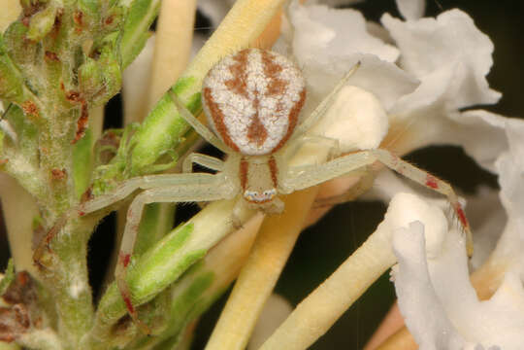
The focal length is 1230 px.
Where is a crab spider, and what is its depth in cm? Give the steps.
Pixel: (250, 148)
Edges: (81, 206), (387, 151)
Size in the image = √((387 − 81)² + (206 − 151)²) = 311 px
True size ≈ 1.1 cm
Depth = focal length × true size ÷ size in the image = 1230 × 1.1 ÷ 311 = 4.4 cm
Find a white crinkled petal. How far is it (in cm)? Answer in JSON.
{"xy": [447, 53], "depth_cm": 4.3}
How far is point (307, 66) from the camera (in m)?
0.04
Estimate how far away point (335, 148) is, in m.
0.04
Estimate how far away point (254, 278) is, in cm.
4.2
